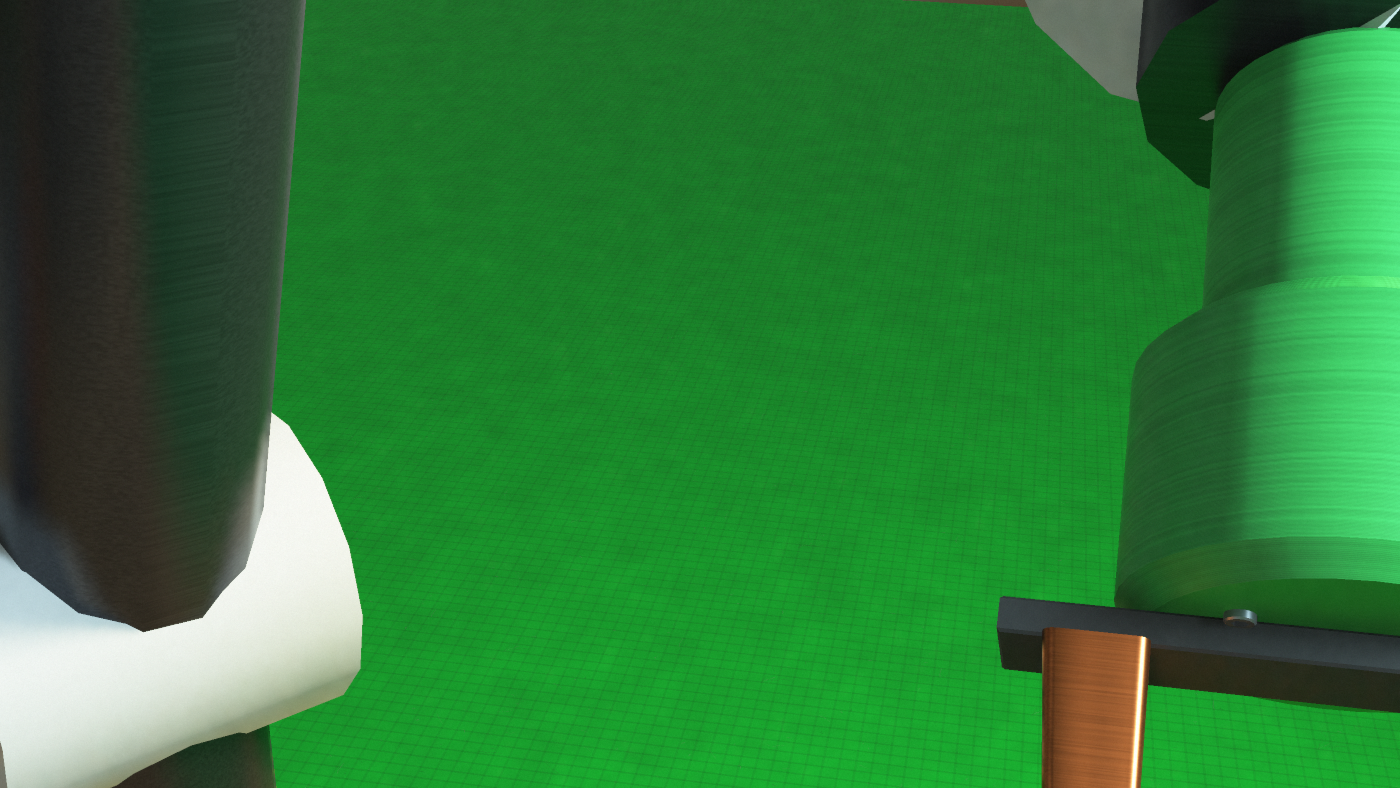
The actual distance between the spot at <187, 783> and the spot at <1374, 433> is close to 40.3 cm.
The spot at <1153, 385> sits 28.5 cm from the camera.
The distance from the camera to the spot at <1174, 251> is 306.4 cm.
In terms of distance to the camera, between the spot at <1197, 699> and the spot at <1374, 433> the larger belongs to the spot at <1197, 699>.
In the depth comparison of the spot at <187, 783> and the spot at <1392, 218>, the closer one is the spot at <1392, 218>.
